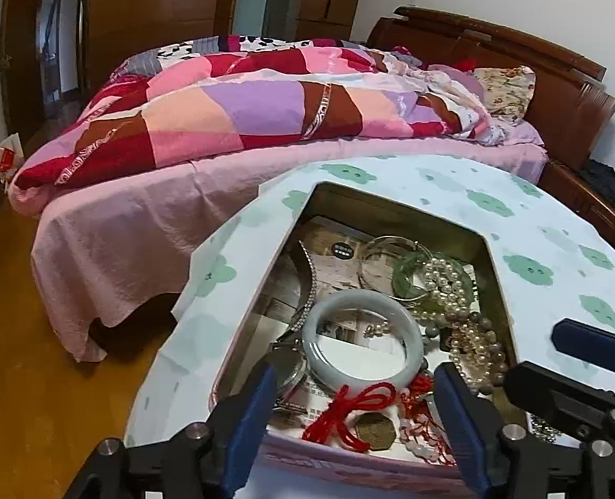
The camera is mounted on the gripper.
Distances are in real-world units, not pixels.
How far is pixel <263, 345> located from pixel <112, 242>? Looks like 60.7 cm.
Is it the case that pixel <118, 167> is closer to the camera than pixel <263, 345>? No
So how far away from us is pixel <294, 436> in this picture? That's 13.8 cm.
